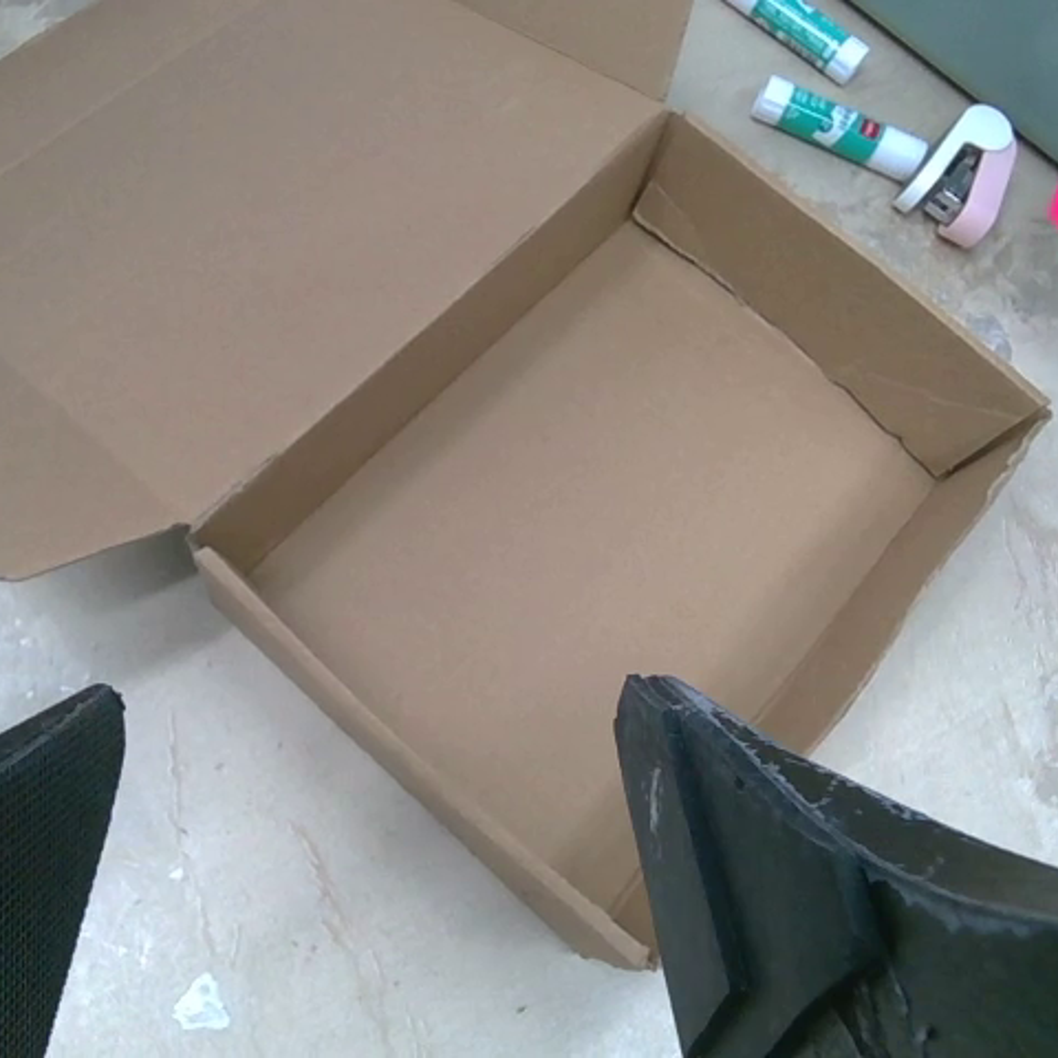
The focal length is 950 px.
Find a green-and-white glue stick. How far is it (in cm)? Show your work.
Pixel: (832, 126)
Endpoints: (760, 94), (919, 164)
Size in the image = √((919 − 760)² + (164 − 94)²) = 174 px
True size ≈ 8.2 cm
Depth = focal length × true size ÷ size in the image = 950 × 8.2 ÷ 174 = 44.8 cm
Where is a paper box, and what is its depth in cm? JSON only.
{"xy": [327, 292], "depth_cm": 33.6}
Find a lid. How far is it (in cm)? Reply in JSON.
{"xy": [164, 243], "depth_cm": 35.0}
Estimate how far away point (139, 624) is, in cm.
33.9
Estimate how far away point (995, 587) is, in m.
0.40
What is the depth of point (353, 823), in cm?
32.8
